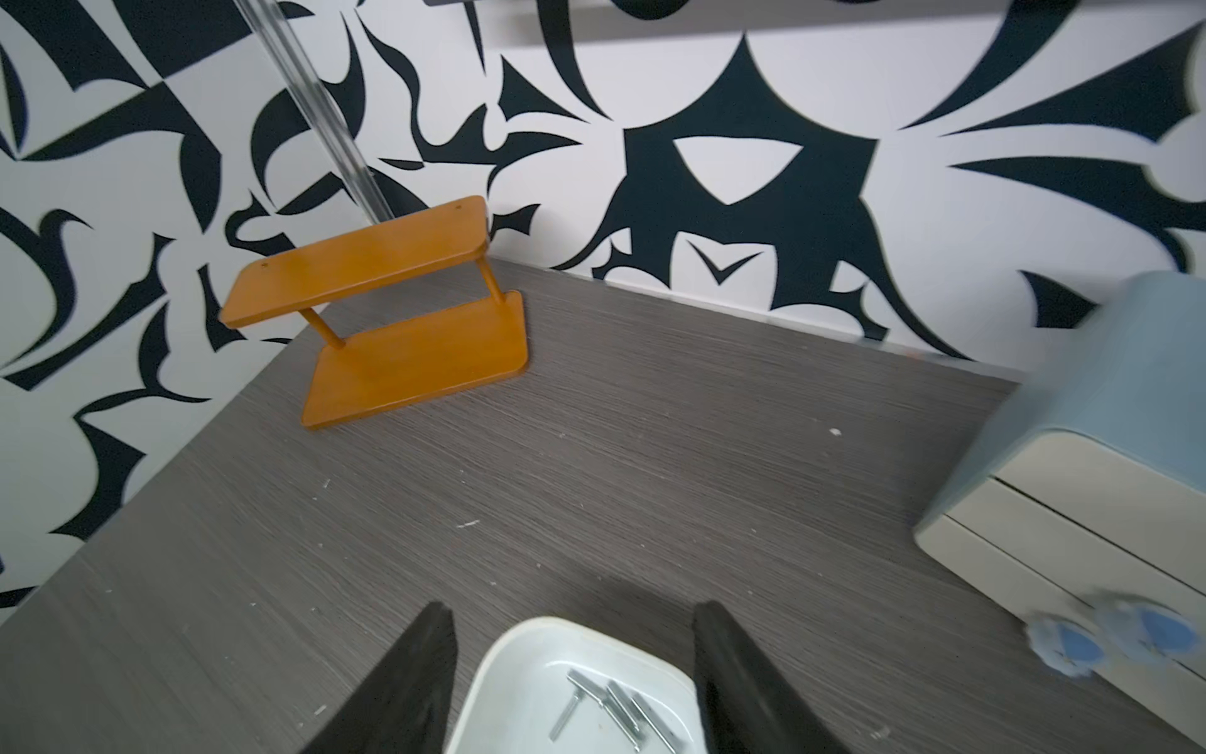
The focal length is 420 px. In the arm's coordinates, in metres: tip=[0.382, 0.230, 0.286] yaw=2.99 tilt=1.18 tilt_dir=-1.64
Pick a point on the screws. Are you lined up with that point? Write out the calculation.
Screws: at (613, 707)
Going straight down, the gripper lands at: (650, 721)
Offset right in the picture ≈ -0.025 m
Offset up in the picture ≈ 0.007 m
Picture right, in the arm's axes = (cos(yaw), sin(yaw)) = (cos(2.99), sin(2.99)) = (-0.989, 0.151)
Picture up, in the arm's axes = (-sin(yaw), cos(yaw)) = (-0.151, -0.989)
Move = offset right × picture right + offset up × picture up = -0.025 × (-0.989, 0.151) + 0.007 × (-0.151, -0.989) = (0.024, -0.011) m
New position = tip + move = (0.382, 0.230) + (0.024, -0.011) = (0.406, 0.219) m
Length of the move = √(0.024² + (-0.011)²) = 0.026 m
Lined up (within 0.02 m)? 0.026 ≥ 0.02, so no
